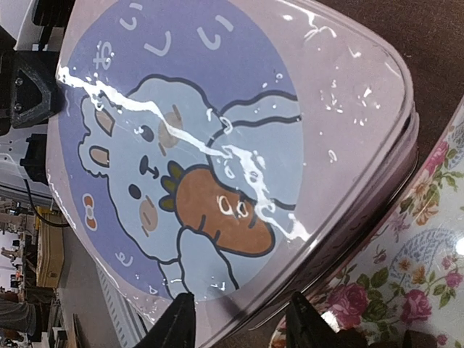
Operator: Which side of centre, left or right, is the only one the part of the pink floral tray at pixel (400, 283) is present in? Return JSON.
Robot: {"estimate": "right"}
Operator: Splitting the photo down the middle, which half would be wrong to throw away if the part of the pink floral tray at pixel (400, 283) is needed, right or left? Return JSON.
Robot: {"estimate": "right"}
